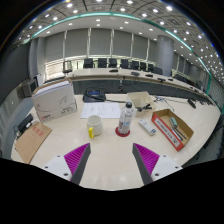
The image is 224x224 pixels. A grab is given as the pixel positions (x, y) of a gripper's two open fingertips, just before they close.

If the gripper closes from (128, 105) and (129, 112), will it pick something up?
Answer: Yes

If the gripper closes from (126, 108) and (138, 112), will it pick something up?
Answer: No

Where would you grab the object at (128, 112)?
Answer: [[120, 107], [134, 109]]

